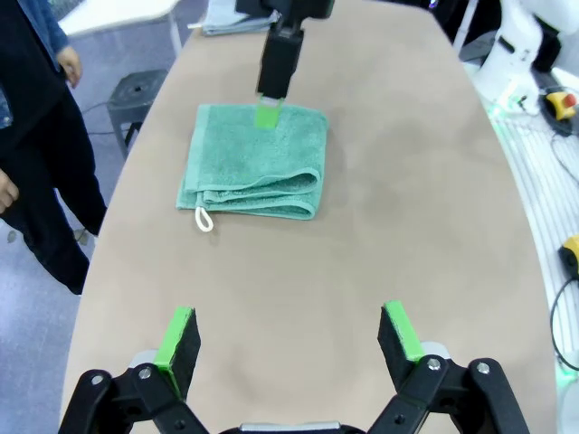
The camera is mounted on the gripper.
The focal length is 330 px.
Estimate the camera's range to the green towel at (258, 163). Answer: 42.9 cm
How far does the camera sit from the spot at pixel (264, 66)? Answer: 26.7 cm
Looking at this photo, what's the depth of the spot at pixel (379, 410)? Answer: 28.4 cm
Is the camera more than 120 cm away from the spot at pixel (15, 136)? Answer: no
